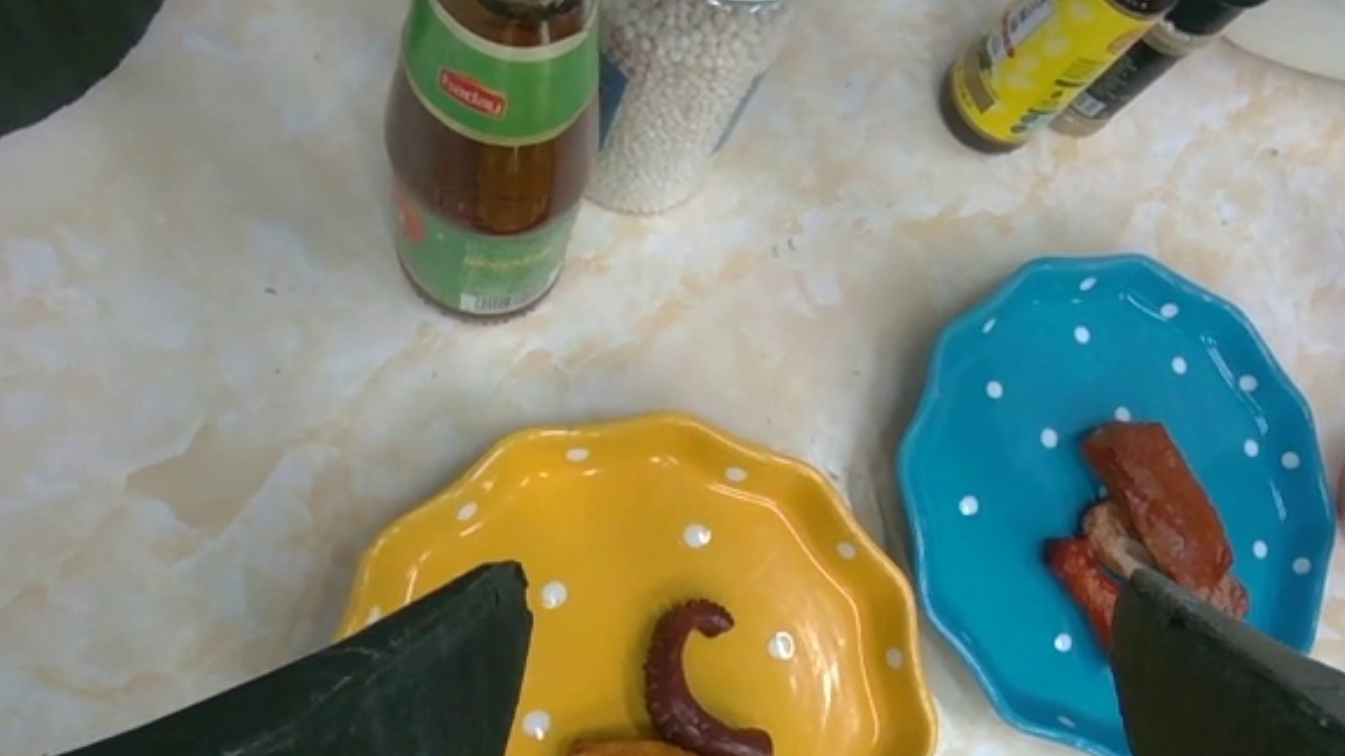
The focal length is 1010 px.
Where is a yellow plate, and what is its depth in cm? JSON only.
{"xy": [644, 511], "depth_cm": 33.9}
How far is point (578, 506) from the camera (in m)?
0.33
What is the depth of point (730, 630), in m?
0.34
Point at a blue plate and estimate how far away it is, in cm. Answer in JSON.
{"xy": [1100, 345], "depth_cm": 41.2}
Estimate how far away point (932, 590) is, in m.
0.36
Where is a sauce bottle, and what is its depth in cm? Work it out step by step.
Pixel: (492, 101)
Opposite edges: (392, 96), (595, 114)
Span in pixels = √((595 - 392)² + (114 - 96)²) = 204 px
Real span ≈ 4.5 cm
Depth = focal length × real span / span in pixels = 1010 × 4.5 / 204 = 22.3 cm
